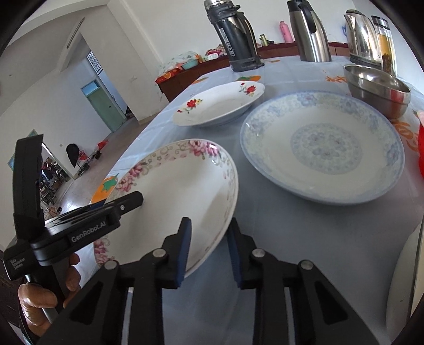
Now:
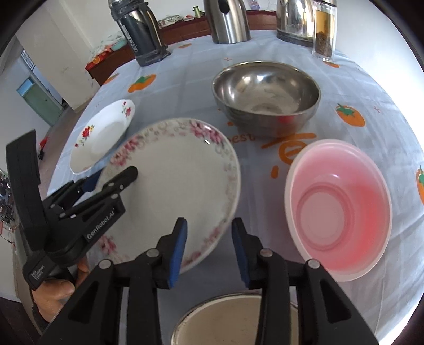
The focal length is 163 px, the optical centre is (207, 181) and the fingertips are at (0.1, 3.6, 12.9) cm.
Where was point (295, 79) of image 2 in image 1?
[391, 81]
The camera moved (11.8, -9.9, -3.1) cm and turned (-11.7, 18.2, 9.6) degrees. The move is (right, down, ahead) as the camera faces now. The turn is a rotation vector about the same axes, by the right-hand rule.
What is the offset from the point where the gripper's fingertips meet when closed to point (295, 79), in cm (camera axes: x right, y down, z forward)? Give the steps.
Same point in image 1: (391, 81)
Lens distortion: too large to triangulate
Depth by eye ≈ 15.7 cm
Right of the camera ≈ 11.3 cm
Down from the camera ≈ -13.1 cm
From the fingertips = (right, down, depth) - fingertips = (11.3, -13.1, 15.7) - (0.1, 3.6, 12.9) = (11.2, -16.7, 2.8) cm
Between the fingers? no
